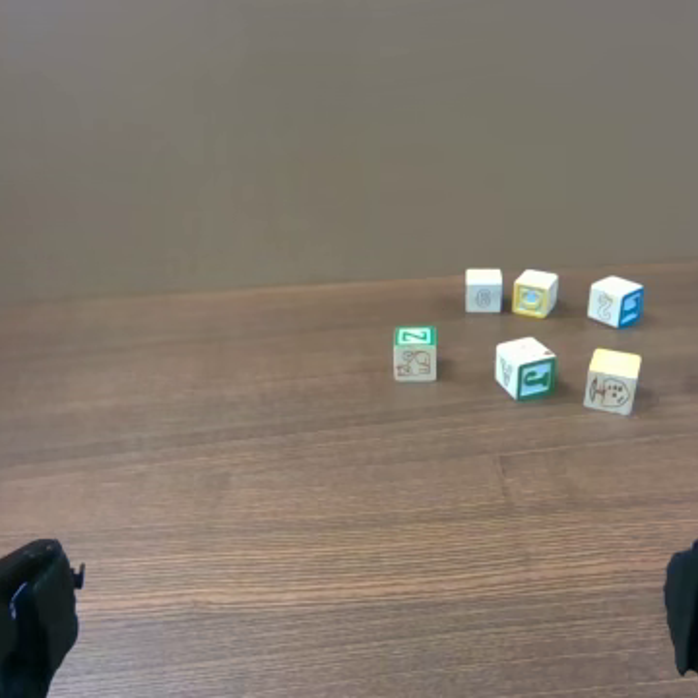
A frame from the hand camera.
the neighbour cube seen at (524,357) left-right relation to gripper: right
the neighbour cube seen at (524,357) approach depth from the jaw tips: 12in
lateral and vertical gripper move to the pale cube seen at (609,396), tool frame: 6in right; 5in down
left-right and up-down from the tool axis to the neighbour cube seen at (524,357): 4in right; 5in down
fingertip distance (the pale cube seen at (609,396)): 14in
